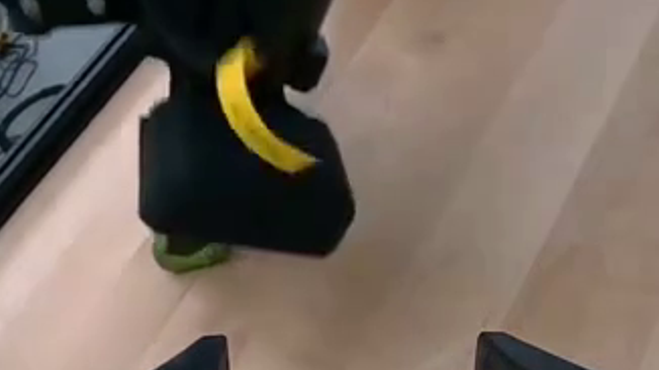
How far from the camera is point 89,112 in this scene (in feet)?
1.416

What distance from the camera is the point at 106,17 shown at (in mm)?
204

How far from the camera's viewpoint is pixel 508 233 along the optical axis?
10.65 inches

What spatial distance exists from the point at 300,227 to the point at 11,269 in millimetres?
244

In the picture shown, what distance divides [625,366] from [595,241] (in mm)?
53

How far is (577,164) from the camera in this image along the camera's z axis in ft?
0.922

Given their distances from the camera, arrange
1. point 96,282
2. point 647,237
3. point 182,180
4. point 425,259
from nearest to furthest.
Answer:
1. point 182,180
2. point 647,237
3. point 425,259
4. point 96,282

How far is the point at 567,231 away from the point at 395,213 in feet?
0.237

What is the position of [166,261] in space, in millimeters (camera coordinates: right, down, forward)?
(-79, 37, 310)

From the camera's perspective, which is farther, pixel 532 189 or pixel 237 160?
pixel 532 189

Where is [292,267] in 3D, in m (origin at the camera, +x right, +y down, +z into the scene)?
(-0.017, 0.038, 0.294)

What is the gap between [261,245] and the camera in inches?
7.55

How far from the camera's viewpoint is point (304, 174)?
18.7cm

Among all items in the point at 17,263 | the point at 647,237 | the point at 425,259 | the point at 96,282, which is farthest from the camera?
the point at 17,263

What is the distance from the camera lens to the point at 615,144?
282mm

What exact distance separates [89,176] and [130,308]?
0.366ft

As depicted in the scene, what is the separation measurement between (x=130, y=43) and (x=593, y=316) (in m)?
0.349

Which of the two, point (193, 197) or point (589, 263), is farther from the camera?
point (589, 263)

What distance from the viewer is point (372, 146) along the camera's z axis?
0.327 metres

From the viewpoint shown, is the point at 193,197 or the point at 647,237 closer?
the point at 193,197

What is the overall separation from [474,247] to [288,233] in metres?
0.109

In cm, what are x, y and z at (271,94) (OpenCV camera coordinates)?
(-2.0, -3.0, 22.7)

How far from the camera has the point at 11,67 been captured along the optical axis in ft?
8.219
